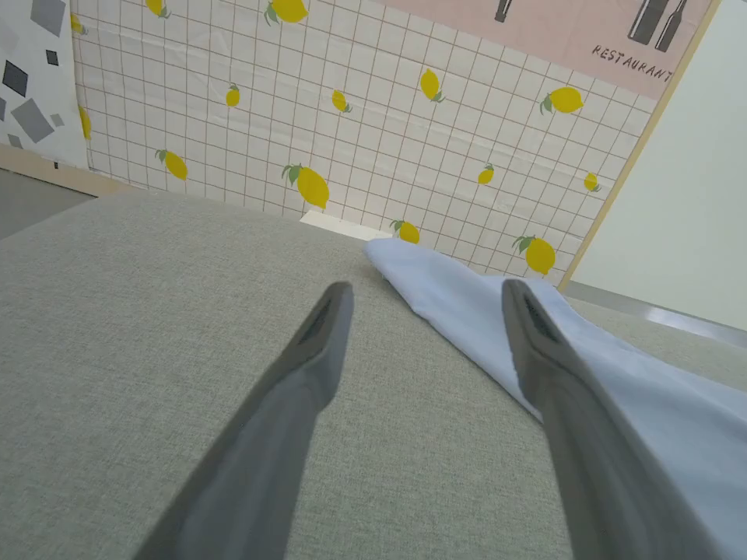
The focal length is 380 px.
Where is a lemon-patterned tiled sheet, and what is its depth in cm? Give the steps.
Pixel: (286, 107)
Edge pixels: (76, 48), (612, 183)
Span in pixels = sqrt((612 - 76)^2 + (183 - 48)^2) = 553 px
Physical span: about 125.8 cm
Distance from the camera = focal length * physical span / span in pixels = 380 * 125.8 / 553 = 86.4 cm
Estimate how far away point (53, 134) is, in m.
0.923
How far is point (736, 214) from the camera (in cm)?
104.7
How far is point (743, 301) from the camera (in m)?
1.180
